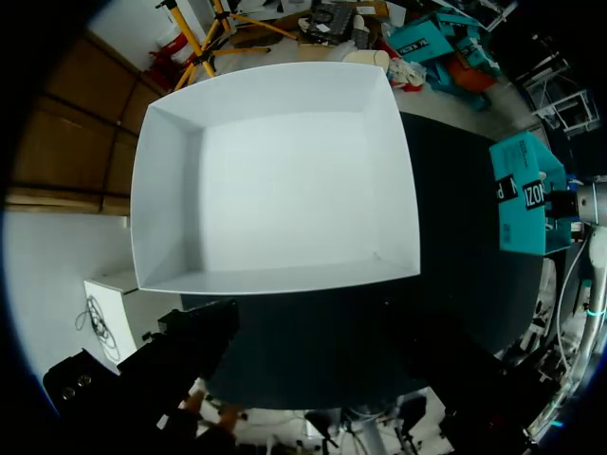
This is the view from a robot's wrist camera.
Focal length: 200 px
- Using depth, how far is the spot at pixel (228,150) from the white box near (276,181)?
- roughly 0.119 m
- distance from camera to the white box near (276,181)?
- roughly 0.341 m
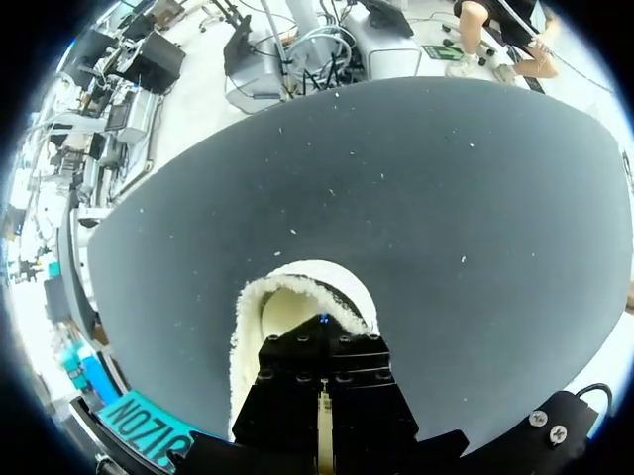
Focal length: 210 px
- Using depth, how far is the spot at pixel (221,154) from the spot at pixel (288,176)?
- roughly 0.064 m
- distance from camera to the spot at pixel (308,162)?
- roughly 0.126 m
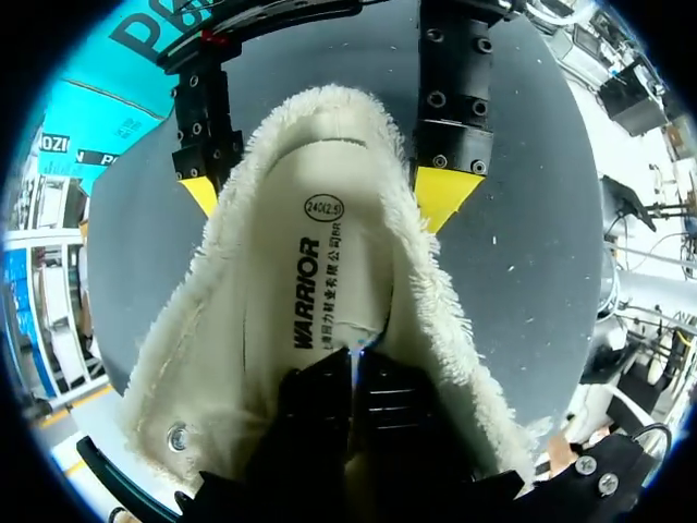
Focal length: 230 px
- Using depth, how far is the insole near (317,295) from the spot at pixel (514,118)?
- roughly 0.162 m
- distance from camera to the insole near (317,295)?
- roughly 0.100 m
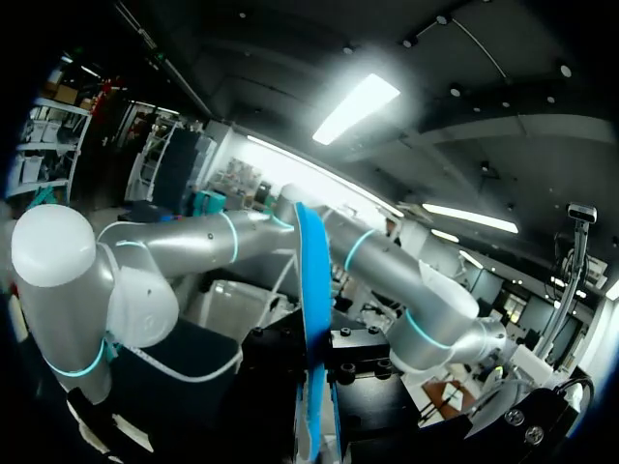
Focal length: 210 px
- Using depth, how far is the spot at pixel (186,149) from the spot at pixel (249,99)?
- roughly 3.583 m
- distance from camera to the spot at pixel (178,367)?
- roughly 0.414 m
